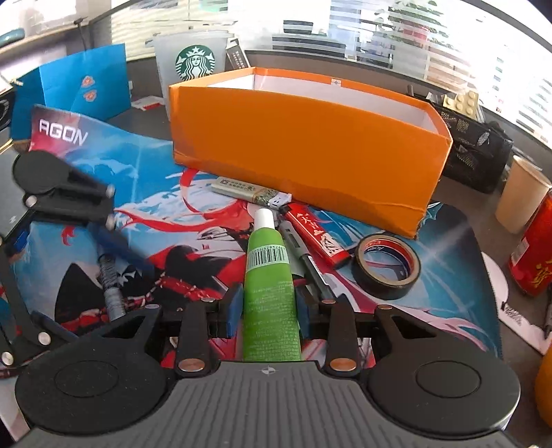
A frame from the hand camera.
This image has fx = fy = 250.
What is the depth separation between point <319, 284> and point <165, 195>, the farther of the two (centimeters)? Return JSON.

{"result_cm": 8.7}

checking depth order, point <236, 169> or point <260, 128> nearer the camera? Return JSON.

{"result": "point <260, 128>"}

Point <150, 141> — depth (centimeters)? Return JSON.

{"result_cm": 37.3}

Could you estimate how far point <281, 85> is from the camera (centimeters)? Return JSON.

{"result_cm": 37.1}

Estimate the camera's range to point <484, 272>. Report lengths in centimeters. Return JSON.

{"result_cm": 18.6}

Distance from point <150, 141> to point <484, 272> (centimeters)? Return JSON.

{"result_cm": 48.5}

